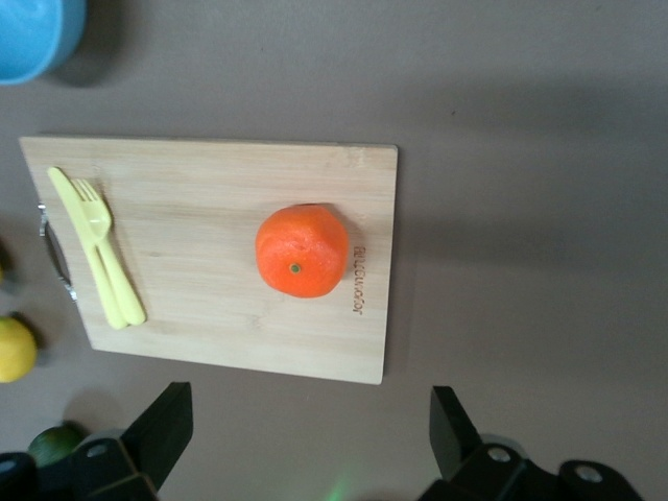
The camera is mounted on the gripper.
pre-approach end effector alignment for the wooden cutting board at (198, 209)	0.11 m left; 0.09 m up
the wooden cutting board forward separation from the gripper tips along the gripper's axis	0.20 m
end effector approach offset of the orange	0.14 m
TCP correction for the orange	0.02 m left; 0.05 m up
